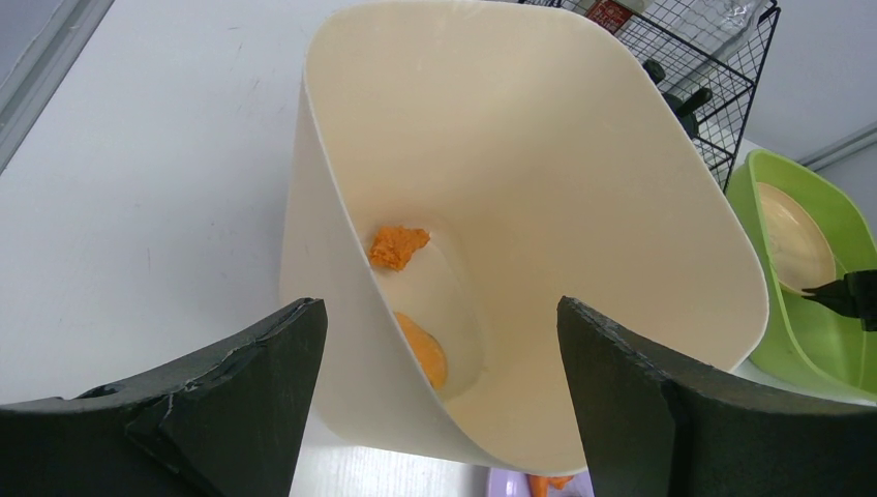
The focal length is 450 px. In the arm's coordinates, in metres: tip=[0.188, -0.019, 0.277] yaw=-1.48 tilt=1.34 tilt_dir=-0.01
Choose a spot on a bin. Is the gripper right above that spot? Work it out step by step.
Bin: at (579, 207)
Going straight down, the gripper lands at: (315, 401)
Gap right in the picture ~ 0.157 m
Gap up in the picture ~ 0.131 m
Picture right, in the arm's axes = (cos(yaw), sin(yaw)) = (cos(-1.48), sin(-1.48)) = (0.091, -0.996)
Picture up, in the arm's axes = (-sin(yaw), cos(yaw)) = (0.996, 0.091)
Move = gap right * picture right + gap up * picture up = 0.157 * (0.091, -0.996) + 0.131 * (0.996, 0.091) = (0.145, -0.144) m
New position = tip + move = (0.188, -0.019) + (0.145, -0.144) = (0.333, -0.163) m
Distance to move = sqrt(0.145**2 + (-0.144)**2) = 0.204 m
Lined up (within 0.02 m)? 0.204 >= 0.02, so no
